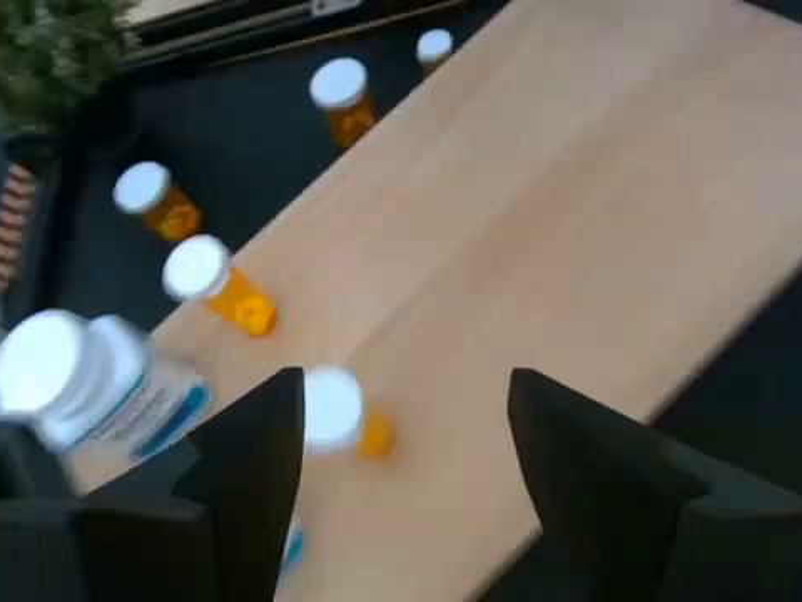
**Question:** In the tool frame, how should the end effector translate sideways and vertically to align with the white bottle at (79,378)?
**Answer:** 10.9 cm left, then 3.3 cm down.

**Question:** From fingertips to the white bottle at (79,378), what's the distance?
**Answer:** Approximately 13.5 cm.

